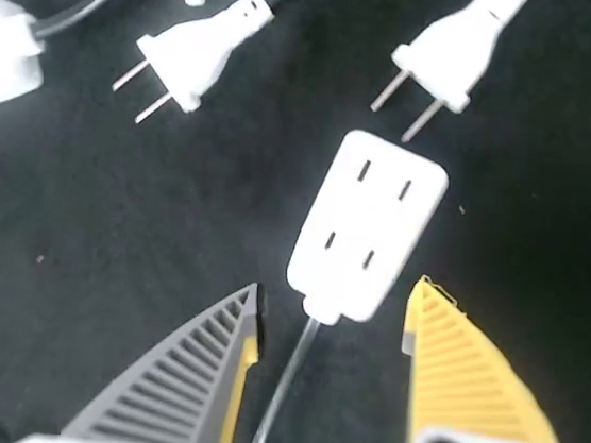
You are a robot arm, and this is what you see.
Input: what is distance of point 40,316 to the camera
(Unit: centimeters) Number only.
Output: 18.3
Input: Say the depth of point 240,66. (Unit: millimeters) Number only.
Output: 157
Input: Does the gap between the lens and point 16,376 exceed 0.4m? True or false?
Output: false
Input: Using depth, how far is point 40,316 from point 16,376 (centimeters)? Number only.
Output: 2.9
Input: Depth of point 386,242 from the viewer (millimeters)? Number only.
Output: 147
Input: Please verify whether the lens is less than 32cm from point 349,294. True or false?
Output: true
